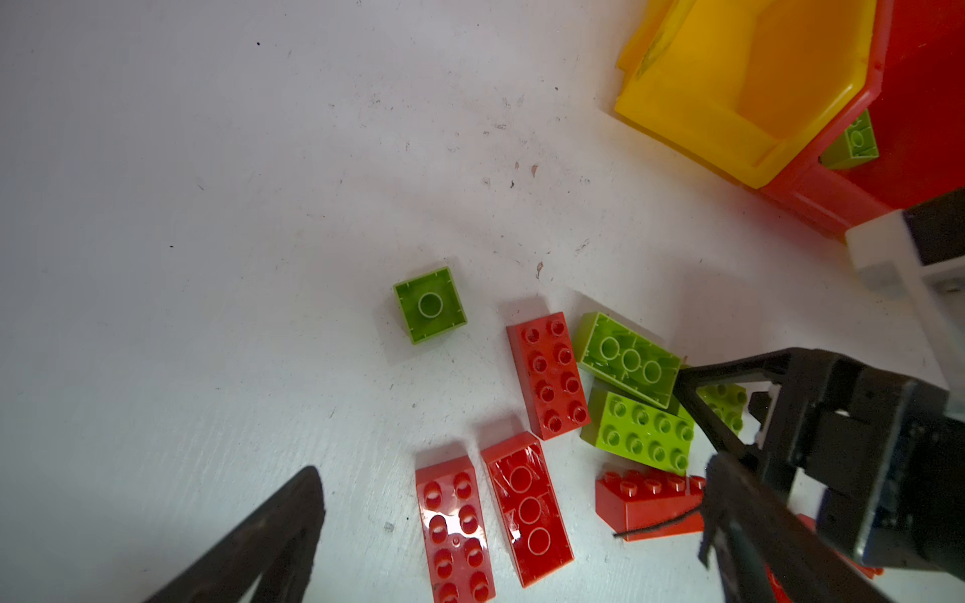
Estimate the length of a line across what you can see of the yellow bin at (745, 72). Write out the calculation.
Actual span: about 13.5 cm
Edges: (621, 94), (856, 94)
Apparent span = 856 - 621 = 235 px
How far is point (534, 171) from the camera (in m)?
0.230
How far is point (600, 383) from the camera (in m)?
0.225
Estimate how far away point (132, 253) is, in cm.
17.4
